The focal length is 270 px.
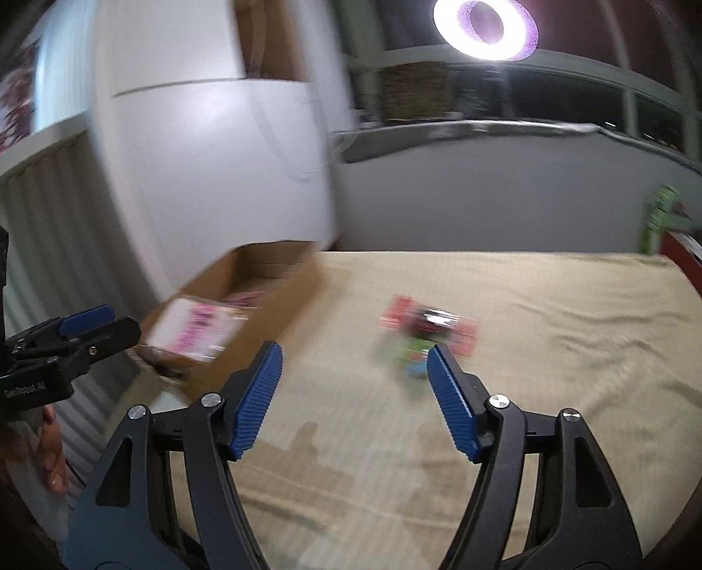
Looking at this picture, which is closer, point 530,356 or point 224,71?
point 530,356

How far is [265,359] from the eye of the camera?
0.312 ft

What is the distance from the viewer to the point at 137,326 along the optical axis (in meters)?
0.140

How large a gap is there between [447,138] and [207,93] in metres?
0.590

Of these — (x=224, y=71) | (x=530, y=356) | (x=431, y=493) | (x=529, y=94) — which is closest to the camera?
(x=431, y=493)

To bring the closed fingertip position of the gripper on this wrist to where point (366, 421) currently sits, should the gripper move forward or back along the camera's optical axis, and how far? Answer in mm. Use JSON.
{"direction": "forward", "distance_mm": 58}

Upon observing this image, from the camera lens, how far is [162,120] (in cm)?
28.9

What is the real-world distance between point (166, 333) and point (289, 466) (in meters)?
0.189

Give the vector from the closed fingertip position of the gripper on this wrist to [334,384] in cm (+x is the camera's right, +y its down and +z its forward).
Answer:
(-1.6, 5.8, 9.6)

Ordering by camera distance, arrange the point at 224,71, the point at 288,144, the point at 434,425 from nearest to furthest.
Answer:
the point at 434,425 < the point at 224,71 < the point at 288,144

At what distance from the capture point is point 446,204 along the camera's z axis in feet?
2.414

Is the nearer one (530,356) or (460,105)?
(530,356)

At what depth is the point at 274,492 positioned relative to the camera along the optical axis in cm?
14.1

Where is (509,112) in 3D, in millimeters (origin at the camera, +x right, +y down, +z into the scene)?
(794, -837, 1005)

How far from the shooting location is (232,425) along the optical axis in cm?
6.3

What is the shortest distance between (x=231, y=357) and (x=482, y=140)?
2.416 feet

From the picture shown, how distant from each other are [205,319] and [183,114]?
0.345 m

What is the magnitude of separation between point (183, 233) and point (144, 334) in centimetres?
17.8

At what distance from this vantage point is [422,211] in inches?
30.51

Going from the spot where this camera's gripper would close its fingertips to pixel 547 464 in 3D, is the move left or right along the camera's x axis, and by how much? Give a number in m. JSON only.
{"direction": "right", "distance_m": 0.056}

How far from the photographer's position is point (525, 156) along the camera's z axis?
0.569 metres

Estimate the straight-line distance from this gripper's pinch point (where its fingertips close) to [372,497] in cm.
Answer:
10.7

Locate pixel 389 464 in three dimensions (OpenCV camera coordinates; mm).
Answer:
(25, 128, 152)

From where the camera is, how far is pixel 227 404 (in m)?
0.070

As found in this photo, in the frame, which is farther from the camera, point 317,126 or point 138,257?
point 317,126

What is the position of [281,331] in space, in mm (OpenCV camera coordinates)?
(-78, 60, 290)

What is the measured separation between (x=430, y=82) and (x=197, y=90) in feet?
3.808
